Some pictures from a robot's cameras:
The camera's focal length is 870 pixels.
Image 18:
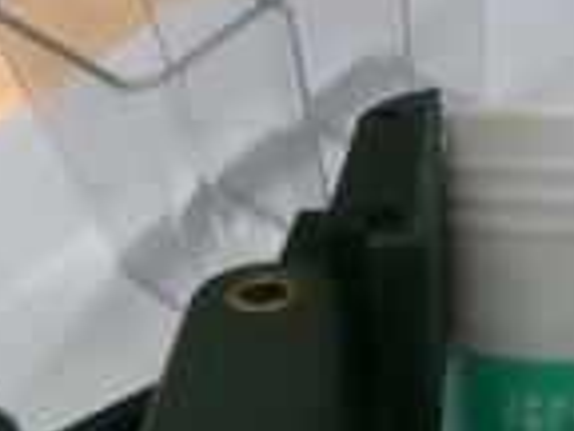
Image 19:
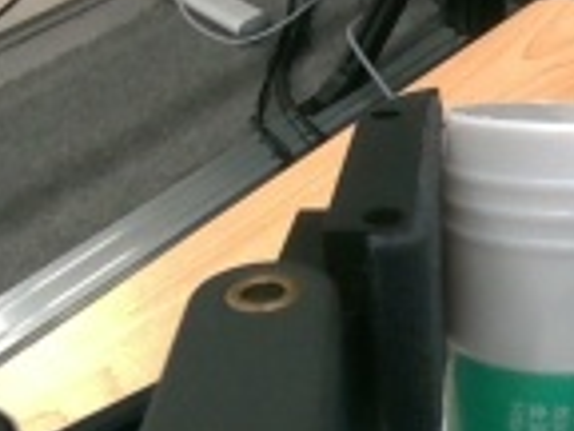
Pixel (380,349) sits 8 centimetres from the camera.
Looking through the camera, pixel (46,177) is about 136 centimetres away.
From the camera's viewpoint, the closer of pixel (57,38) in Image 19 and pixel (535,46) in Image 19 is pixel (535,46) in Image 19.
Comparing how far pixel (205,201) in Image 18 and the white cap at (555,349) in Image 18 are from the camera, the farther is pixel (205,201) in Image 18.
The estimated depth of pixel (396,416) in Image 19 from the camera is 8 centimetres.
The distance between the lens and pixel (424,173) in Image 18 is 9 centimetres.
